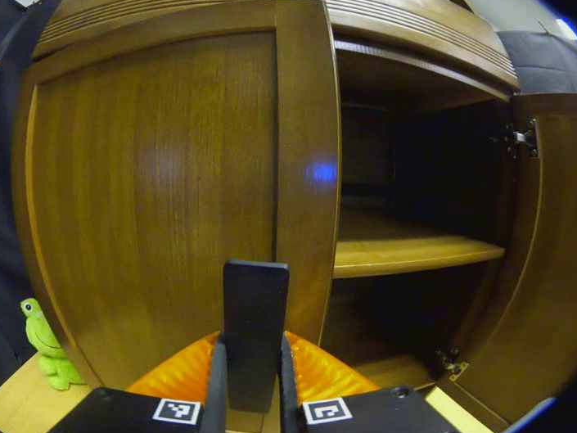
> Measure how far the spot at [315, 319] and the shelf located at [415, 249] are from each other. (Unit: inches) Number only.
6.3
> In three-dimensional space, how far apart are the spot at [45, 177] and the spot at [142, 358]? (Unit: inches) Number only.
8.0
> How far back from the lens is the shelf located at [415, 249]? (Unit: inches) Number only.
10.1
> What's the distance to the spot at [218, 281] from the camera position? (Unit: inches) Number only.
6.2
